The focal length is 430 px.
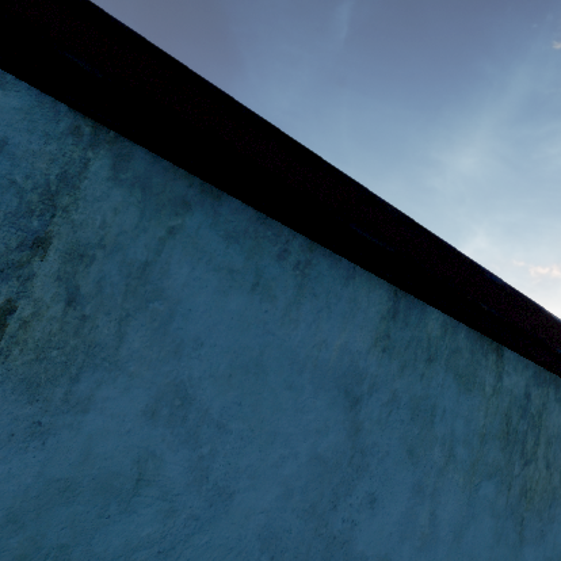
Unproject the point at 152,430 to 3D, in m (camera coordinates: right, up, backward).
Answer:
(-0.37, -0.44, -1.34)

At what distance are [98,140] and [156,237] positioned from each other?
318 millimetres

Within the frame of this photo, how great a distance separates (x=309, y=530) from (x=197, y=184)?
1.27 m

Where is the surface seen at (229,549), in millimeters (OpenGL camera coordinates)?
(-157, -859, -1459)

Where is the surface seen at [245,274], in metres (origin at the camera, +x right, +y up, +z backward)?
(-0.11, 0.02, -1.48)

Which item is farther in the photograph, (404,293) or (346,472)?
(404,293)

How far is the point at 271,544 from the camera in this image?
60.3 inches

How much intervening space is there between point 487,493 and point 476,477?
0.40 ft

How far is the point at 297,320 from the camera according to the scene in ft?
5.16

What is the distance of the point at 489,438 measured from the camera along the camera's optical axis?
6.88 ft

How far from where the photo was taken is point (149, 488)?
4.39 ft

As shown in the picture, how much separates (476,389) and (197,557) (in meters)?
1.39

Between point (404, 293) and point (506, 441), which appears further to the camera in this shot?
point (506, 441)

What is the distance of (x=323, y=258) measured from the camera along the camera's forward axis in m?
1.62

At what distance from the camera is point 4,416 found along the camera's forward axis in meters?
1.17

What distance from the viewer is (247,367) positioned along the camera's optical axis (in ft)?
4.86

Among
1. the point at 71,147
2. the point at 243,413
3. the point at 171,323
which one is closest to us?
the point at 71,147

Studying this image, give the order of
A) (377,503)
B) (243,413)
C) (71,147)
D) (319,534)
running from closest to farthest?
1. (71,147)
2. (243,413)
3. (319,534)
4. (377,503)

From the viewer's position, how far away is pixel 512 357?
7.18ft

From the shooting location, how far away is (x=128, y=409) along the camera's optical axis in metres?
1.31

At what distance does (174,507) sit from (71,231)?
87cm

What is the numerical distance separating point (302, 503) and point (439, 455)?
2.33ft

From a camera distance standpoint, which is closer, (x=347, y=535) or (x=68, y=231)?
(x=68, y=231)
